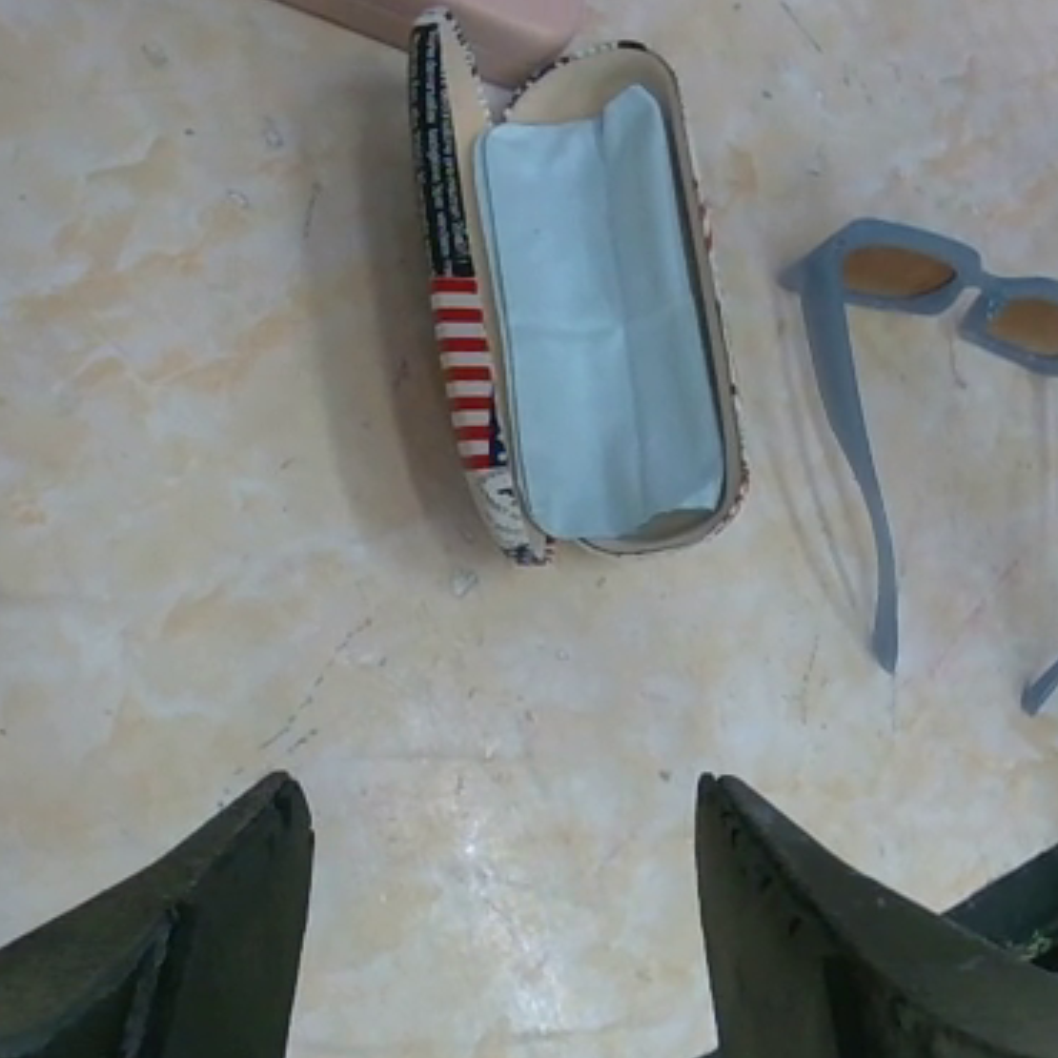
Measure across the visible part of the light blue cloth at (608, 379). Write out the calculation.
Real size ≈ 13.6 cm
Edge pixels: (568, 123), (633, 532)
Apparent size = √((633 - 568)² + (532 - 123)²) = 414 px
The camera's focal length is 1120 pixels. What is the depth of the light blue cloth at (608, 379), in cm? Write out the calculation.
Distance from the camera = focal length × real size / apparent size = 1120 × 13.6 / 414 = 36.8 cm
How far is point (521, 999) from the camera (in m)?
0.327
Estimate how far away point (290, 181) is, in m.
0.333
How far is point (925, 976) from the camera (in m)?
0.082
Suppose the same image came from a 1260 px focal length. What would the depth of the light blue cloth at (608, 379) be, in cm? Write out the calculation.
Distance from the camera = focal length × real size / apparent size = 1260 × 13.6 / 414 = 41.4 cm
